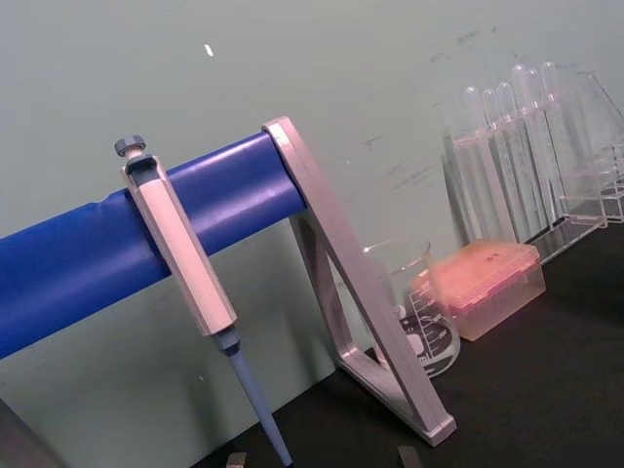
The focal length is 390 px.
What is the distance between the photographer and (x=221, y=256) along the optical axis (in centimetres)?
46.2

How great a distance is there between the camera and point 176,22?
1.416 ft

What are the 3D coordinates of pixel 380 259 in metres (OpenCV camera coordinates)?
(0.089, 0.042, 0.512)

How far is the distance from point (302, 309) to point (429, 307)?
0.16m

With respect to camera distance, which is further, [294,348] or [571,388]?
[294,348]

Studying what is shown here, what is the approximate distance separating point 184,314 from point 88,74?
28.3 centimetres

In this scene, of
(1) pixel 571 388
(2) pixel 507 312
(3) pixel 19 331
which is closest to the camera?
(3) pixel 19 331

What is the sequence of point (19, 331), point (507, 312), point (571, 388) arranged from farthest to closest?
point (507, 312) > point (571, 388) > point (19, 331)

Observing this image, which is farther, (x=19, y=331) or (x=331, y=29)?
(x=331, y=29)

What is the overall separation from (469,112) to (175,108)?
42.7 cm

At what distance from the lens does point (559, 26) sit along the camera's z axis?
0.65 meters

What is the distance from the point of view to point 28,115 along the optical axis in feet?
1.27

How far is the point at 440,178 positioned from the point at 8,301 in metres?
0.52

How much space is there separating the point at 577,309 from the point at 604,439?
0.593 feet

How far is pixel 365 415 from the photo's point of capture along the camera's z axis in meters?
0.43

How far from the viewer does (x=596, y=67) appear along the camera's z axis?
69.0 cm

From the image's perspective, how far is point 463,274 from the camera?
50.3 cm

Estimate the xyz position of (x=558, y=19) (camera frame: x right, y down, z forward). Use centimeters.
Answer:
(41.6, -35.6, 64.7)

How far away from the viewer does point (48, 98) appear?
392 millimetres

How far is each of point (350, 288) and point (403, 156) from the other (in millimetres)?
289

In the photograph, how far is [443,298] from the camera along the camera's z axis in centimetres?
45.6

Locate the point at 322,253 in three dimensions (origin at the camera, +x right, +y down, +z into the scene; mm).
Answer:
(9, 28, 412)

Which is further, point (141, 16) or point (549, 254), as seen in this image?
point (549, 254)
